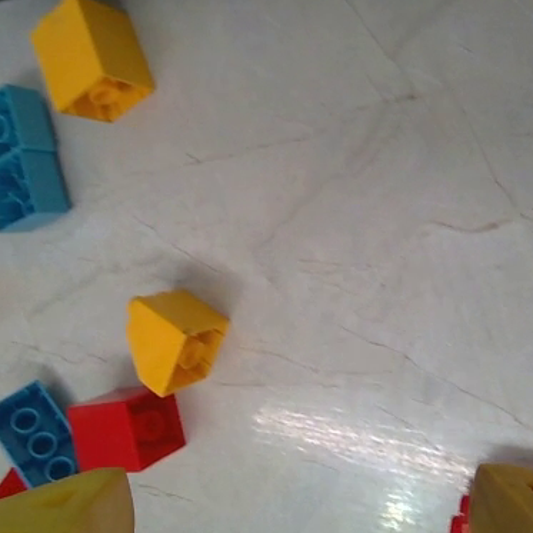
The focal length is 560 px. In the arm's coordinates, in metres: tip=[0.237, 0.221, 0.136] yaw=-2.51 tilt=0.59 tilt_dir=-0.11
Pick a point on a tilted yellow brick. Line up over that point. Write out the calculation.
Tilted yellow brick: pixel (176, 342)
Where the gripper would land: (452, 358)
Error right in the image ≈ -0.101 m
Error up in the image ≈ 0.004 m
Image right, in the arm's axes = (cos(yaw), sin(yaw)) = (cos(-2.51), sin(-2.51)) = (-0.807, -0.590)
Image up, in the arm's axes = (-sin(yaw), cos(yaw)) = (0.590, -0.807)
Move = error right × image right + error up × image up = -0.101 × (-0.807, -0.590) + 0.004 × (0.590, -0.807) = (0.084, 0.056) m
Target = tip + move = (0.237, 0.221) + (0.084, 0.056) = (0.321, 0.277) m
Distance to move = √(0.084² + 0.056²) = 0.101 m
Lined up before the move (within 0.02 m)? 0.101 ≥ 0.02, so no
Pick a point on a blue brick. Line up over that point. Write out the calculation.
Blue brick: pixel (30, 430)
Where the gripper would land: (452, 358)
Error right in the image ≈ -0.206 m
Error up in the image ≈ -0.050 m
Image right, in the arm's axes = (cos(yaw), sin(yaw)) = (cos(-2.51), sin(-2.51)) = (-0.807, -0.590)
Image up, in the arm's axes = (-sin(yaw), cos(yaw)) = (0.590, -0.807)
Move = error right × image right + error up × image up = -0.206 × (-0.807, -0.590) + (-0.050) × (0.590, -0.807) = (0.137, 0.162) m
Target = tip + move = (0.237, 0.221) + (0.137, 0.162) = (0.374, 0.383) m
Distance to move = √(0.137² + 0.162²) = 0.212 m
Lined up before the move (within 0.02 m)? 0.212 ≥ 0.02, so no
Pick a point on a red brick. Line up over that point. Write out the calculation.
Red brick: pixel (126, 430)
Where the gripper would land: (452, 358)
Error right in the image ≈ -0.132 m
Error up in the image ≈ -0.036 m
Image right, in the arm's axes = (cos(yaw), sin(yaw)) = (cos(-2.51), sin(-2.51)) = (-0.807, -0.590)
Image up, in the arm's axes = (-sin(yaw), cos(yaw)) = (0.590, -0.807)
Move = error right × image right + error up × image up = -0.132 × (-0.807, -0.590) + (-0.036) × (0.590, -0.807) = (0.085, 0.107) m
Target = tip + move = (0.237, 0.221) + (0.085, 0.107) = (0.322, 0.328) m
Distance to move = √(0.085² + 0.107²) = 0.137 m
Lined up before the move (within 0.02 m)? 0.137 ≥ 0.02, so no
